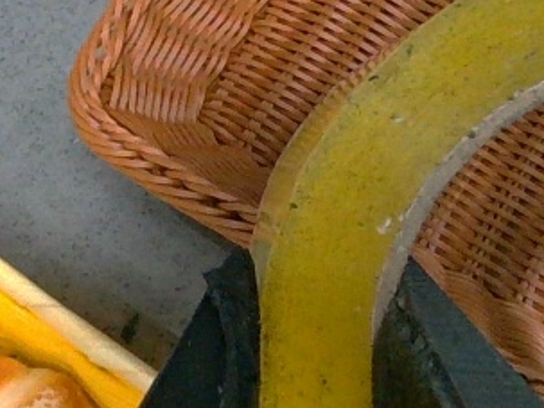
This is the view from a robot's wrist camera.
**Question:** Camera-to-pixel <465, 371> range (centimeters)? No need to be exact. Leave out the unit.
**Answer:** 8

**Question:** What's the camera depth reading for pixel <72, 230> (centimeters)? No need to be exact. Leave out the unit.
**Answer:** 33

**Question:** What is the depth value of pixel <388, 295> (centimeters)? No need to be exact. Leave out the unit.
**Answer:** 9

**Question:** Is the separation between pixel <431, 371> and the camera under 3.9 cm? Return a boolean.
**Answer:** false

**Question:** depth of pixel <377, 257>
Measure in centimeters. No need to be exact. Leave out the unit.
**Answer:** 9

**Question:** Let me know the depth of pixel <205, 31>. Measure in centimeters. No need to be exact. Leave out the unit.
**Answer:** 31

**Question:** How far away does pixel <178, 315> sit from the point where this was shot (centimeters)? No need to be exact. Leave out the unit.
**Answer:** 31

